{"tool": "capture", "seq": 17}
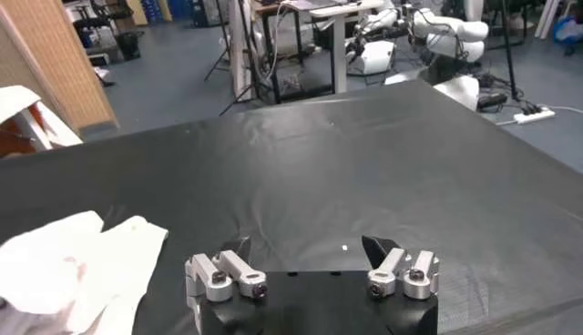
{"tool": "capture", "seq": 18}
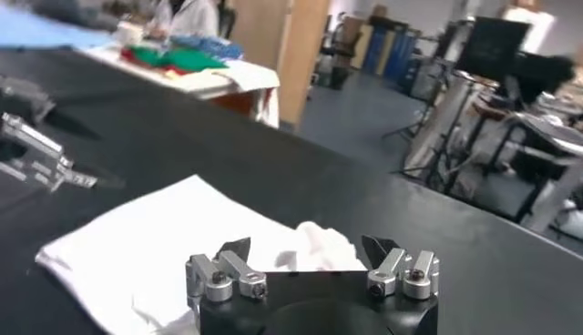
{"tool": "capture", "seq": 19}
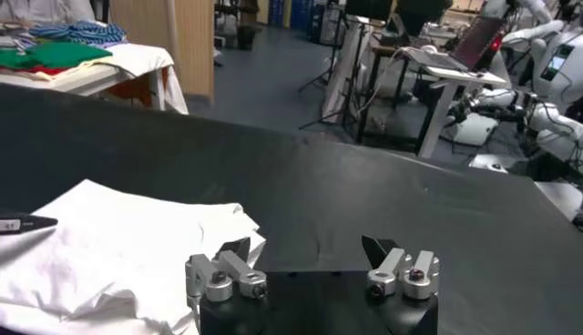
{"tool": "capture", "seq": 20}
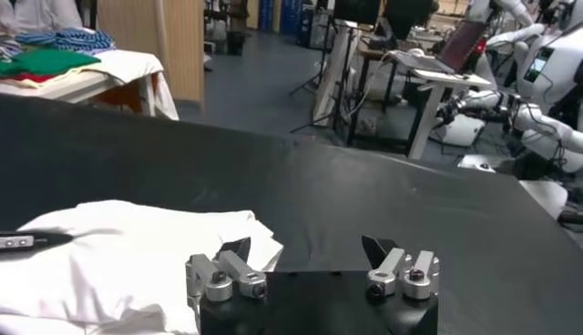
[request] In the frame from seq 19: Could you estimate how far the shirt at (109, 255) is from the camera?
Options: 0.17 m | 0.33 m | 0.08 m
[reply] 0.33 m
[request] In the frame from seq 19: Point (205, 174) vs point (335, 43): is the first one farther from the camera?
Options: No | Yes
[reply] No
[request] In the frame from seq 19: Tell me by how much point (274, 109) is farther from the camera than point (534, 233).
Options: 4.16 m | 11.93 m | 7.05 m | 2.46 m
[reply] 2.46 m
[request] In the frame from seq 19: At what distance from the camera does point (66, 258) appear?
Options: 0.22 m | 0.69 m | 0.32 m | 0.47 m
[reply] 0.32 m
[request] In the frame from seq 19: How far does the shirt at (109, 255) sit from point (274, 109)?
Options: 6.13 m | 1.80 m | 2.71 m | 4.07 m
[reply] 2.71 m
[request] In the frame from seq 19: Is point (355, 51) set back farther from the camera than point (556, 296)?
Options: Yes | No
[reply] Yes
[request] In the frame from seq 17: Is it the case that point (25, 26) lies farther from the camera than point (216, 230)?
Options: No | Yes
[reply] Yes
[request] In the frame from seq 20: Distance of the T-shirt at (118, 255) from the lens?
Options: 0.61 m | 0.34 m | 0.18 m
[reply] 0.34 m
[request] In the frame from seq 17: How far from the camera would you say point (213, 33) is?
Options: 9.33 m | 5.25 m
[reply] 5.25 m
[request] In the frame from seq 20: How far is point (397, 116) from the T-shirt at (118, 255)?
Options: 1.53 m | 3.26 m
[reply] 3.26 m
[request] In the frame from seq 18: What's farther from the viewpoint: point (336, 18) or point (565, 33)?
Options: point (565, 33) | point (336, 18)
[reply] point (336, 18)
